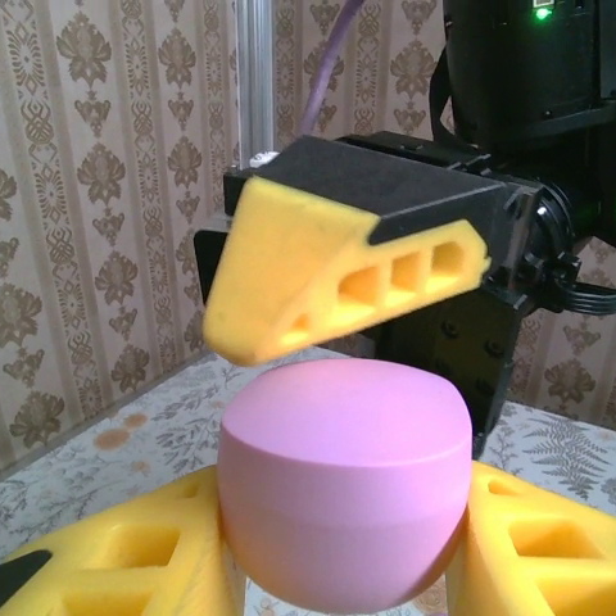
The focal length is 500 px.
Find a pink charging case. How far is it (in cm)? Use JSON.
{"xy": [344, 461], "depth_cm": 6.7}
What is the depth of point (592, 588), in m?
0.061
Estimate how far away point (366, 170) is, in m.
0.112
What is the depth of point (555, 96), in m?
0.174
